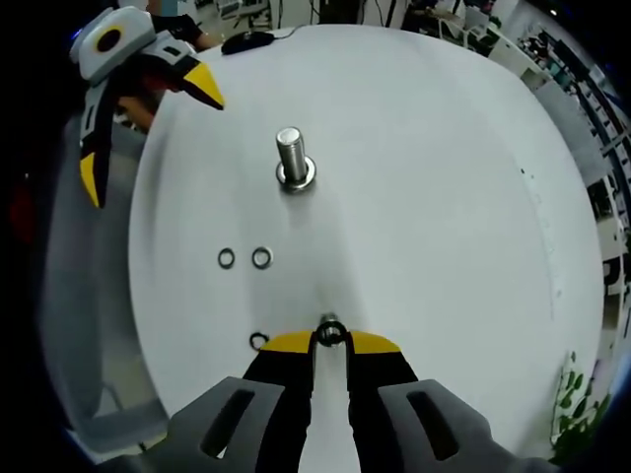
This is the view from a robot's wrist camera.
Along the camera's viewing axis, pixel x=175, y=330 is 158 millimeters out.
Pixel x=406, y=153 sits 202 millimeters from the camera.
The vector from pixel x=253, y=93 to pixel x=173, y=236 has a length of 212 millimeters.
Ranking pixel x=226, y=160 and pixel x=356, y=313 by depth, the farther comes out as pixel x=226, y=160.
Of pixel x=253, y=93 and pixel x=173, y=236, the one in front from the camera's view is pixel x=173, y=236.
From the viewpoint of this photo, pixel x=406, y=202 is 189 millimeters away.
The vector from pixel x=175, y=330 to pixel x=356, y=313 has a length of 178 millimeters.
